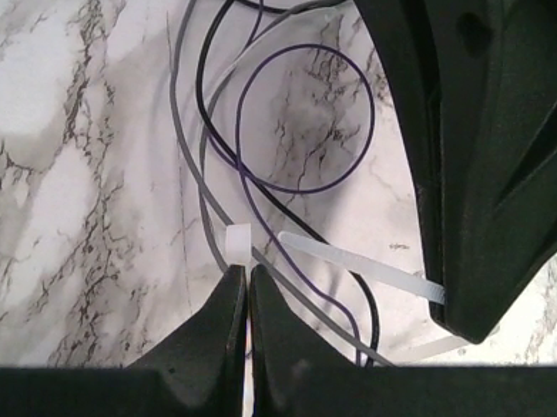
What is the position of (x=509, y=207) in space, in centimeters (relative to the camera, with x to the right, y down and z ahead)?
(5.7, 0.0, 13.9)

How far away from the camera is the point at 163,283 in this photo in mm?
236

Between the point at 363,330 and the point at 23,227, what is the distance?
153mm

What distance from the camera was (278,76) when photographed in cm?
27.0

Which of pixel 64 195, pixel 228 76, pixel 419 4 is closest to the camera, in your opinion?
pixel 419 4

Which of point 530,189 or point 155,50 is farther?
point 155,50

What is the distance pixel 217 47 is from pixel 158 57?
0.095 feet

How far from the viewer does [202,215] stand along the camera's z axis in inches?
9.70

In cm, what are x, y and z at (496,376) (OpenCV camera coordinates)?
(1.3, 1.0, 3.4)

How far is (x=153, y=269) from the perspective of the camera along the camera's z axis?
23.7cm

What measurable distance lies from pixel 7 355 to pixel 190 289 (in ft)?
0.257

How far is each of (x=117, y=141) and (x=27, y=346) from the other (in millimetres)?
97

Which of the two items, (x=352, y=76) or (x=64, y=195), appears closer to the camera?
(x=64, y=195)

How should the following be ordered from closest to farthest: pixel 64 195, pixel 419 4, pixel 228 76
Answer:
1. pixel 419 4
2. pixel 64 195
3. pixel 228 76

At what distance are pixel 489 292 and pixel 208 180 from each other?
0.141 meters

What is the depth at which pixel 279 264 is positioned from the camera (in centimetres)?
24.2

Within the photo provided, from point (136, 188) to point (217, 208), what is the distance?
0.038 meters

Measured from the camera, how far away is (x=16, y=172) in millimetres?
246

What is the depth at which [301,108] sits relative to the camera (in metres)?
0.266

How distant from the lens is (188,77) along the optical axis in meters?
0.267

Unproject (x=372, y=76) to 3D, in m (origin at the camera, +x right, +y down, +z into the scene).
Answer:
(0.046, -0.065, 0.274)

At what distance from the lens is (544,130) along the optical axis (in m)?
0.136

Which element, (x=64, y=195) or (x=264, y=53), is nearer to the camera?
(x=64, y=195)
